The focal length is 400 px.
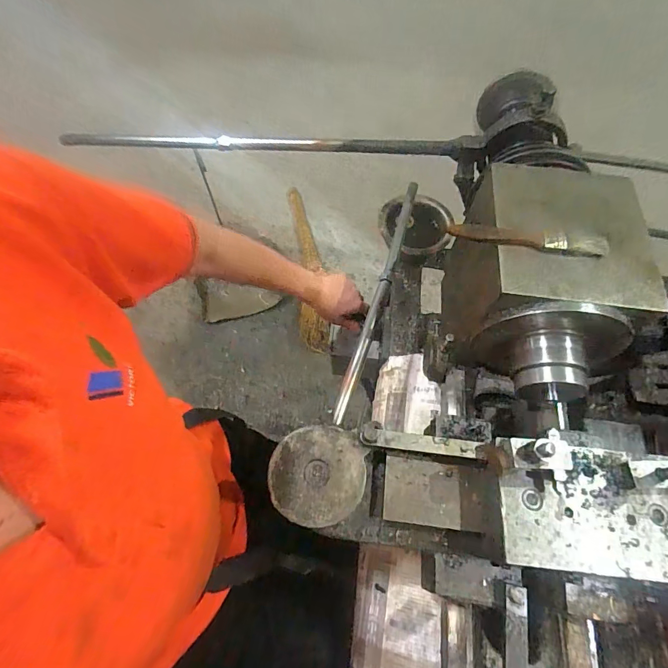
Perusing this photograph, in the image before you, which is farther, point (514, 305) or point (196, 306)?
point (196, 306)

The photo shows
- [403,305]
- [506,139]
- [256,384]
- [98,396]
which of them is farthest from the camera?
[256,384]

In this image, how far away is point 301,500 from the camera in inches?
15.66

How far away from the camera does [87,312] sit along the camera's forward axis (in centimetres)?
26.4

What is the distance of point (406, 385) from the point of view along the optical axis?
62.6 centimetres

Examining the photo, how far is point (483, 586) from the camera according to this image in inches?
15.61

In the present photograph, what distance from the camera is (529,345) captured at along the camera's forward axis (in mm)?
409

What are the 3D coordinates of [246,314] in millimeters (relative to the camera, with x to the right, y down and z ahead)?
(-338, -75, 1522)

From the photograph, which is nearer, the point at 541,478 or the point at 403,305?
the point at 541,478

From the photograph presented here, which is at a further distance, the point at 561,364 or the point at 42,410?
the point at 561,364

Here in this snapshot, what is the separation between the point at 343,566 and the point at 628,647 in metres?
0.367

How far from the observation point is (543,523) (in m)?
0.374

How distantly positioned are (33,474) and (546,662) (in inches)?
19.73

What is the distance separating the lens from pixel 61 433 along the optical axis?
18.6 centimetres

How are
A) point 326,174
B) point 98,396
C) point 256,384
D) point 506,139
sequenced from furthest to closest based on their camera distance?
point 326,174 → point 256,384 → point 506,139 → point 98,396

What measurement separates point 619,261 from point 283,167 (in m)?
1.765

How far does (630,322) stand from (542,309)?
8.6 centimetres

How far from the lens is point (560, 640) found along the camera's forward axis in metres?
0.408

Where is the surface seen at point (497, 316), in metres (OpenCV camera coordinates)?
(0.165, -0.017, 0.400)

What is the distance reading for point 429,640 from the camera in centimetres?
46.0

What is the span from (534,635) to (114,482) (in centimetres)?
44.8

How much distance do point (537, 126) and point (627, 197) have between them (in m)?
0.167

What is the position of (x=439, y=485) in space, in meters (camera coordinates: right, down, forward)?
(0.113, 0.161, 0.422)
